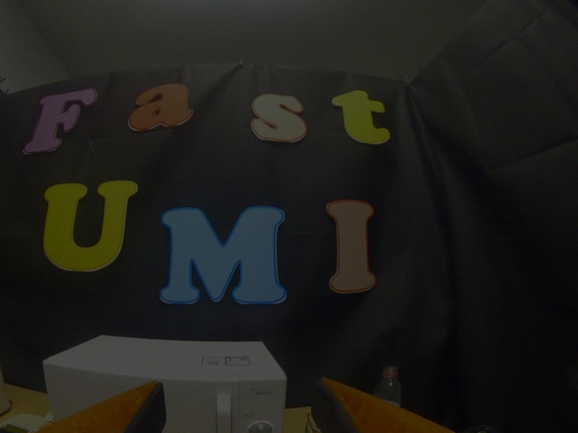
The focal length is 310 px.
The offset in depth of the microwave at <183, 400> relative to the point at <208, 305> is -0.423 meters.
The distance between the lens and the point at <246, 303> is 0.782 meters.
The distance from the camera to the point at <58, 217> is 0.758 meters.
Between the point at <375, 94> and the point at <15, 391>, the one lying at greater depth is the point at <375, 94>.
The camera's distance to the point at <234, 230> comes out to 0.834 meters.
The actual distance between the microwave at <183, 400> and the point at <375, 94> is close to 1.182 meters.
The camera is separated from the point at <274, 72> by 1.046 meters.
